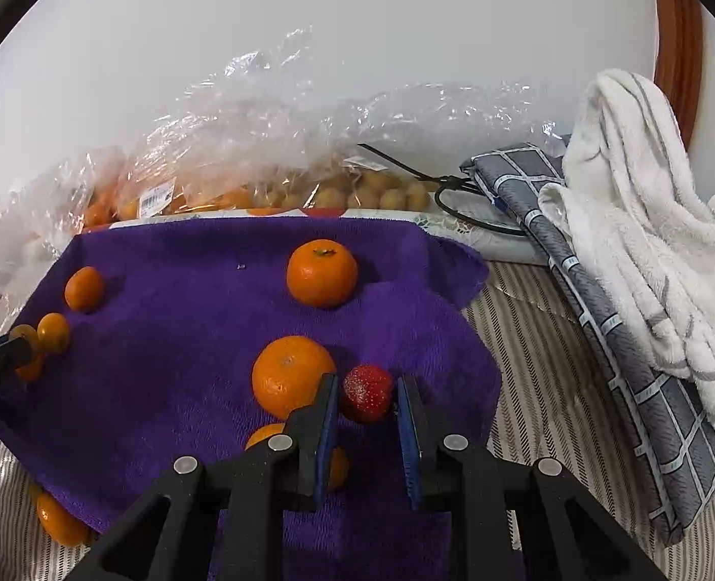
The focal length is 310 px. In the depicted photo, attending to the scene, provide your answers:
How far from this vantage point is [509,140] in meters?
0.23

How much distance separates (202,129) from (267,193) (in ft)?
0.39

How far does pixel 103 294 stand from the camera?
202mm

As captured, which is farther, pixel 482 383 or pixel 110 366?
pixel 110 366

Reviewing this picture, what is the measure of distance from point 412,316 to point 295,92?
0.23 metres

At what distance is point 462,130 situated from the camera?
0.22 m

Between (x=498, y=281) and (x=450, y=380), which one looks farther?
(x=498, y=281)

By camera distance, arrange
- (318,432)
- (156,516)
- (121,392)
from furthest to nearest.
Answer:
(121,392) → (318,432) → (156,516)

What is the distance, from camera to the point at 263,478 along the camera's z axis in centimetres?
6.2

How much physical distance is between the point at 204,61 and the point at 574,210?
381 mm

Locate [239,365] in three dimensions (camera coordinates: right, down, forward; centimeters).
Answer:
(-6.4, 4.0, 15.8)

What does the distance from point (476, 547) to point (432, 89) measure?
25.7cm

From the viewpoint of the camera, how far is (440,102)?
0.20 metres

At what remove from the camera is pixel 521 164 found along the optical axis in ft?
0.70

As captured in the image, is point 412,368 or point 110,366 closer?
point 412,368

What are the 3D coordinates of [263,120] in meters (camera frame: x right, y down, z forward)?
(-0.092, -0.165, 0.261)

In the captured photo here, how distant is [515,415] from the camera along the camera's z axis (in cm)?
13.9

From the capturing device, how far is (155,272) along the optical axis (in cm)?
21.8

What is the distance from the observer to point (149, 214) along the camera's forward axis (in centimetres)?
26.7

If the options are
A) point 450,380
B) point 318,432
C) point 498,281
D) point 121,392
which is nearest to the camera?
point 318,432

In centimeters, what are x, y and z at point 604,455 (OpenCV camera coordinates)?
(13.4, 8.8, 11.1)

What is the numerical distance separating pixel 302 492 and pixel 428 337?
3.39 inches

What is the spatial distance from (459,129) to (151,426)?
296 millimetres
